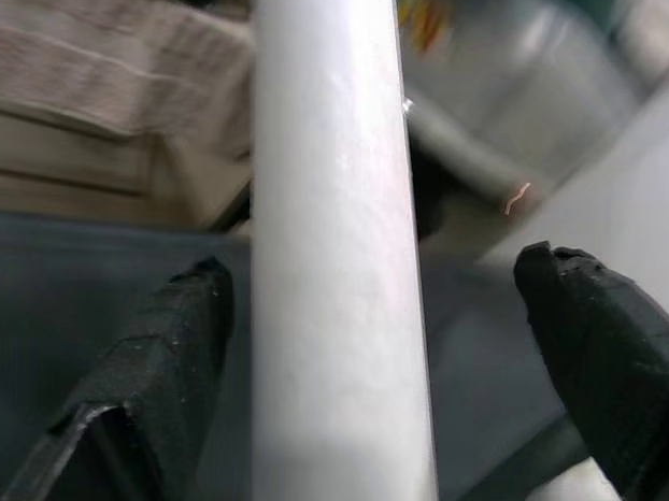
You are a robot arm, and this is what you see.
Estimate depth: point (369, 225). Give it in cm. Tell me briefly.
Answer: Around 8.5 centimeters.
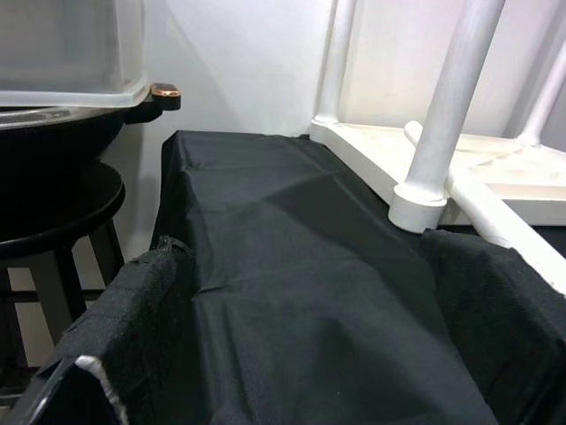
Estimate depth: point (384, 380). Give it in cm. Tell me briefly.
Answer: Around 18.8 centimeters.
